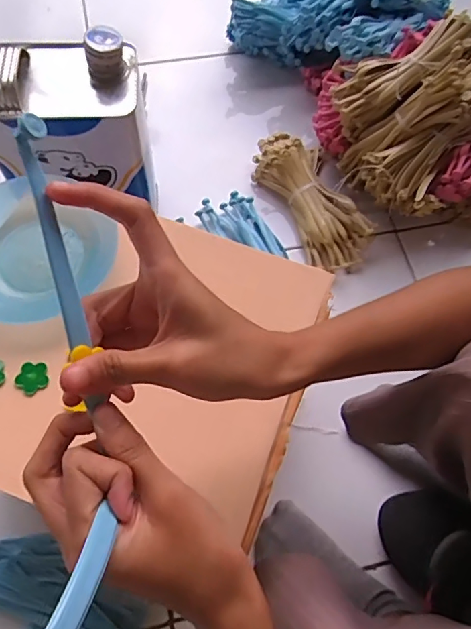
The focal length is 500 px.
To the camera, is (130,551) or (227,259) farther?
(227,259)

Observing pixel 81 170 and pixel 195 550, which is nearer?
pixel 195 550

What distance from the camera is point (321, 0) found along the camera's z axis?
69.8 centimetres

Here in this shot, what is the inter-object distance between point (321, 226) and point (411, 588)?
1.397 ft

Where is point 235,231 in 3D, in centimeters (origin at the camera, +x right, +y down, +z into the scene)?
(0.0, -11.7, 69.2)

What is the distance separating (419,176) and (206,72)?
42.7 cm

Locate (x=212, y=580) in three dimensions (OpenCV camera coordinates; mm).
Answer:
(-10, 118, 236)

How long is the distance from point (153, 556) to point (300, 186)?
0.56m

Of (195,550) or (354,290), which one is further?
(354,290)

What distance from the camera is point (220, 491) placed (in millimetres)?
351

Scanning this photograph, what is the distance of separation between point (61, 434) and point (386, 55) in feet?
2.09

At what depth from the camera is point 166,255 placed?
0.24 meters

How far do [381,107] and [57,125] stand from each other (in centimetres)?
39.5

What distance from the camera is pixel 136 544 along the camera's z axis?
22.7 cm

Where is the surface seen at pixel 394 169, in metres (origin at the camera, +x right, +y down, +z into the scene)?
(0.205, -0.188, 0.638)

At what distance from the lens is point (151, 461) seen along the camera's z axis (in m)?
0.24

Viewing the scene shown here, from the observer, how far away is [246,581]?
0.25 m

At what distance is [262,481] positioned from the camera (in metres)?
0.36

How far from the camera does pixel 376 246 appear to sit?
27.57 inches

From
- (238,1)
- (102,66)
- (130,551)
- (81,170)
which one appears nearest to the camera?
(130,551)

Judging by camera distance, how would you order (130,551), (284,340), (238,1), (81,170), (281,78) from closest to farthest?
(130,551)
(284,340)
(81,170)
(238,1)
(281,78)

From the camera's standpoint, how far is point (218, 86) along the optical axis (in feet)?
2.85

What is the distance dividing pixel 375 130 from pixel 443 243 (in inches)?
7.67
